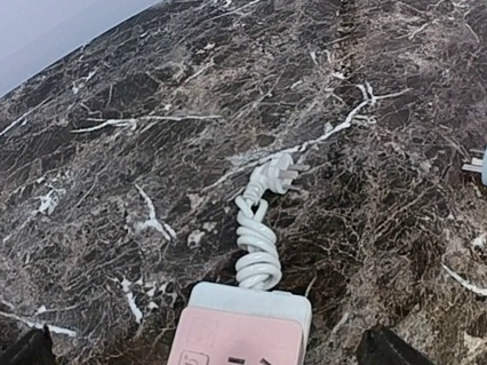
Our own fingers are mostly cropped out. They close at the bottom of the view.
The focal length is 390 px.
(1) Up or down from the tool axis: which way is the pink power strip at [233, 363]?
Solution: Down.
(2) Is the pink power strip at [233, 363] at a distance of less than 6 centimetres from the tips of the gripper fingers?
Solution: Nope.
